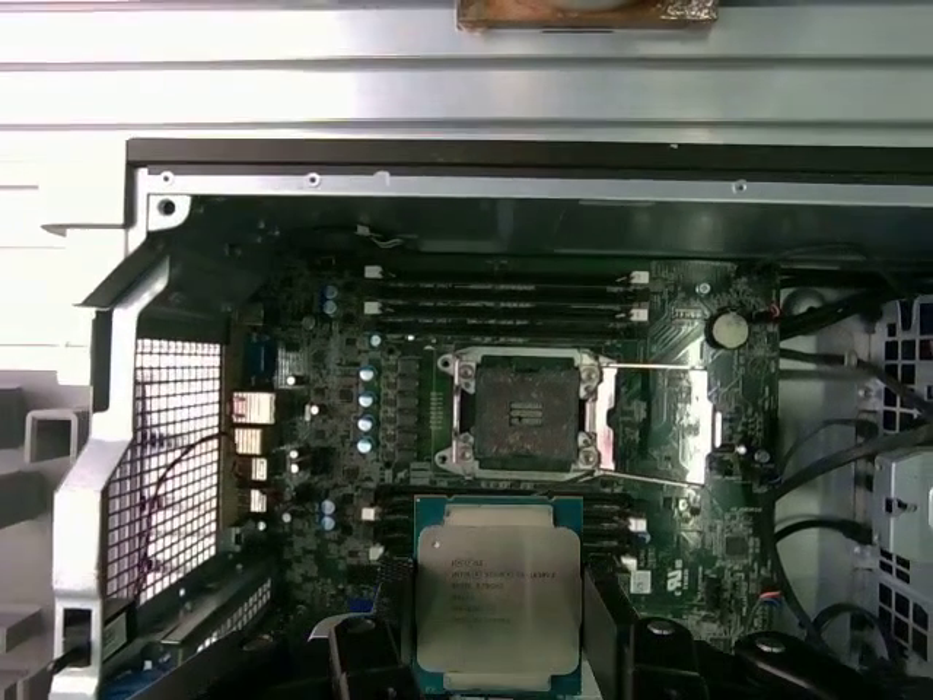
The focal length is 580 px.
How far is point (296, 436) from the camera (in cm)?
33.9
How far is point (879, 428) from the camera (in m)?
0.333
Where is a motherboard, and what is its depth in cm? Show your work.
Position in the image: (610, 382)
Opposite edges: (274, 437), (771, 456)
Span in pixels = √((771 − 274)² + (456 − 437)²) = 497 px
Actual span ≈ 28.4 cm
Distance = focal length × actual span ÷ span in pixels = 580 × 28.4 ÷ 497 = 33.1 cm
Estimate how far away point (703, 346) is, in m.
0.329
